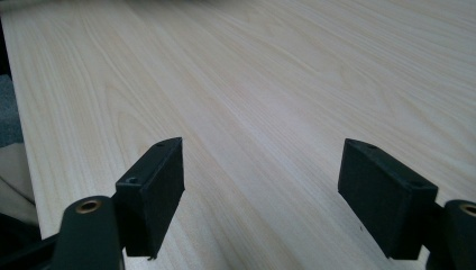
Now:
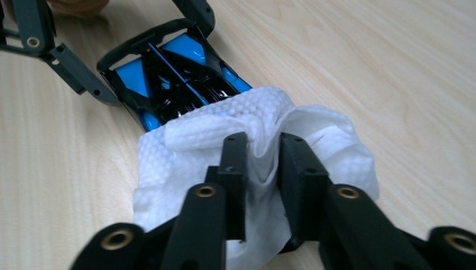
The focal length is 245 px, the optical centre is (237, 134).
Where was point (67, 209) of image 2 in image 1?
[100, 147]
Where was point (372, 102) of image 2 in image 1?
[319, 67]
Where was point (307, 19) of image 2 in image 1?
[268, 21]
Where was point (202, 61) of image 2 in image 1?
moved
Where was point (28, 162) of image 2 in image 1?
[62, 122]
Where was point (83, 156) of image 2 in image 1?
[107, 115]
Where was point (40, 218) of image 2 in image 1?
[79, 154]
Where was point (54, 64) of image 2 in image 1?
moved
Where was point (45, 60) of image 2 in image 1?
moved
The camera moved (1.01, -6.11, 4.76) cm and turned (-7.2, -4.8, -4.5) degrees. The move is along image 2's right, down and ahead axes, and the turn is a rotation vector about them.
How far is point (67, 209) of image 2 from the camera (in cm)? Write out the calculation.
Match in image 1: (100, 147)
Lens distortion: small
Without the rotation = (100, 147) rotated by (7.2, 4.8, 4.5) degrees = (126, 107)
Shift in y = 107 - 209 = -102 px
Pixels from centre = 107 - 134 = -27 px
Depth = (focal length · move down - pixels from centre · move ahead) / shift = (245 · (-6.11) - (-27) · 4.76) / (-102) = (-1496.95 - (-128.52)) / (-102) = -1368.43 / (-102) = 13.4 cm
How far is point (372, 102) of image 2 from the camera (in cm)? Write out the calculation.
Match in image 1: (319, 67)
Lens distortion: small
Without the rotation = (319, 67) rotated by (7.2, 4.8, 4.5) degrees = (353, 38)
Shift in y = 38 - 102 = -64 px
Pixels from centre = 38 - 134 = -96 px
Depth = (focal length · move down - pixels from centre · move ahead) / shift = (245 · (-6.11) - (-96) · 4.76) / (-64) = (-1496.95 - (-456.96)) / (-64) = -1039.99 / (-64) = 16.2 cm
